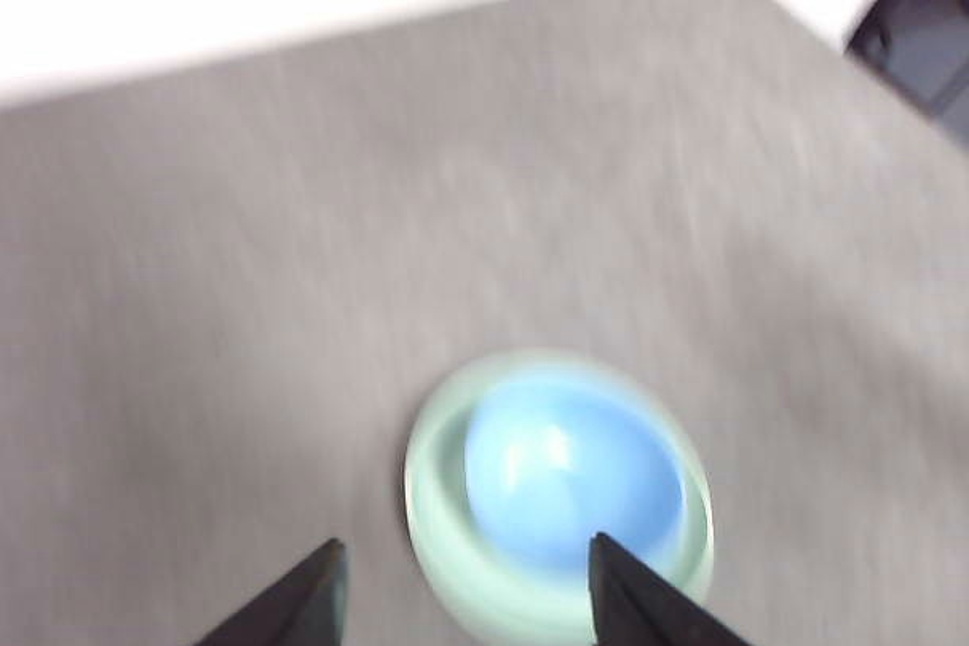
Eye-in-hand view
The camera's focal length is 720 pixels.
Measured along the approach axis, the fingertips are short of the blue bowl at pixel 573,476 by 32.7 centimetres.
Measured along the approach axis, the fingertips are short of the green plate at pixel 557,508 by 30.8 centimetres.
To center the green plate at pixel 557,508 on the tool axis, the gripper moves 5.6 centimetres to the right and 17.0 centimetres down.
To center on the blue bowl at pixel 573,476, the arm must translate right.
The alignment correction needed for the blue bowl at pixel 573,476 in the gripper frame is 6.8 centimetres to the right and 15.6 centimetres down.
